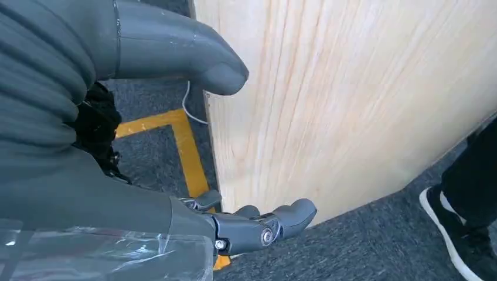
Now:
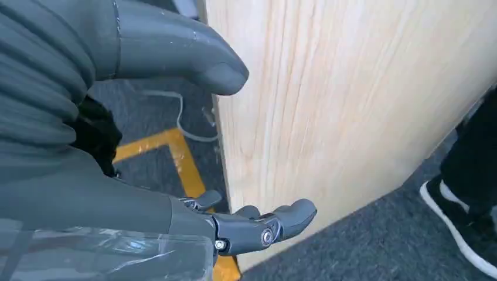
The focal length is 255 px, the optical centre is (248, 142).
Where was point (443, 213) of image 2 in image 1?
[440, 223]
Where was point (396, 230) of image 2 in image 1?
[389, 234]
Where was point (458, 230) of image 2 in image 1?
[451, 241]
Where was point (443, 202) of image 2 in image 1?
[441, 211]
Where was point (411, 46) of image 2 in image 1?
[425, 57]
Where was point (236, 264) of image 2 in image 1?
hidden
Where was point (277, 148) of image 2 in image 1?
[273, 148]
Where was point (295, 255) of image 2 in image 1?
[285, 247]
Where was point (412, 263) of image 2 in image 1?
[400, 267]
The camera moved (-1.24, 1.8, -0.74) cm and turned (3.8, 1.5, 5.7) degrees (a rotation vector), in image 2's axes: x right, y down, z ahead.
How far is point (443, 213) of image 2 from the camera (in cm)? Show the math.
Match in image 1: (440, 223)
Lens distortion: small
Without the rotation = (440, 223) rotated by (-3.8, -1.5, -5.7) degrees = (441, 221)
Disparity in y = 221 - 213 = 8 px, too small to triangulate
Estimated depth ≈ 74.3 cm
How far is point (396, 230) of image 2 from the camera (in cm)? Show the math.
Match in image 1: (389, 234)
Lens distortion: small
Without the rotation = (389, 234) rotated by (-3.8, -1.5, -5.7) degrees = (393, 238)
Disparity in y = 238 - 230 = 8 px, too small to triangulate
Estimated depth ≈ 75.0 cm
